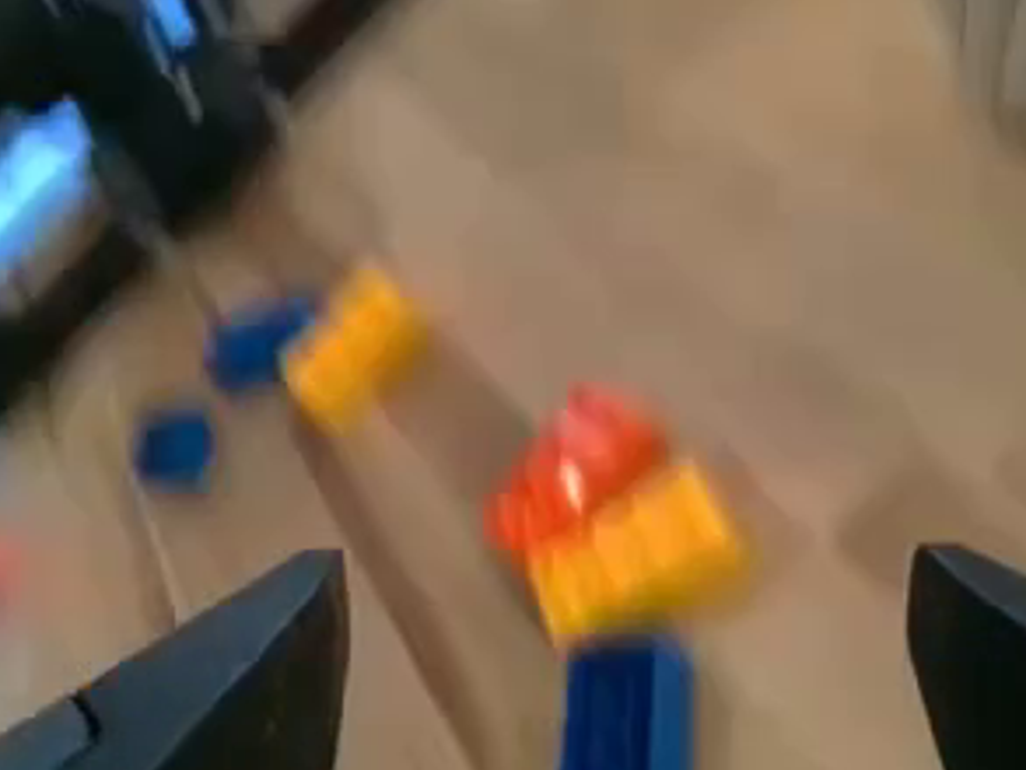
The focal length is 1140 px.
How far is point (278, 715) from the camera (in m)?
0.08
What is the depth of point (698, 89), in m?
0.47
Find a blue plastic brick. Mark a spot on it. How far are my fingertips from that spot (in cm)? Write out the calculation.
Where the fingertips would meet: pixel (640, 592), depth: about 10.9 cm
Blue plastic brick: pixel (625, 757), depth: about 31.8 cm
Ahead = object depth - fingertip depth = 31.8 - 10.9 = 20.9 cm
Right of the fingertips: about 1.6 cm
Down from the fingertips: about 8.2 cm
Distance = sqrt(ahead^2 + right^2 + down^2) = sqrt(20.9^2 + 1.6^2 + 8.2^2) = 22.5 cm
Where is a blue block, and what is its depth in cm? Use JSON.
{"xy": [173, 435], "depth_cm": 53.8}
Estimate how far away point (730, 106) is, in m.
0.46
